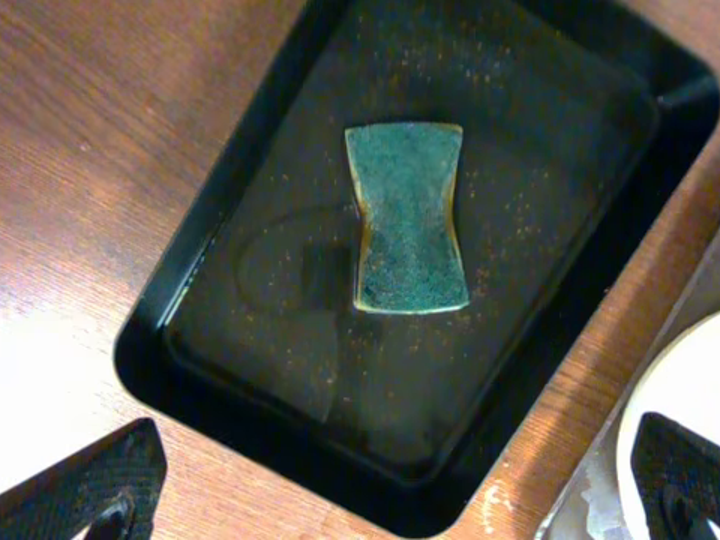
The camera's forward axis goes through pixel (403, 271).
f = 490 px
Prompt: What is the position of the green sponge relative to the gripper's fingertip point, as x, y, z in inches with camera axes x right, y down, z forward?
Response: (0.1, -2.3, 5.3)

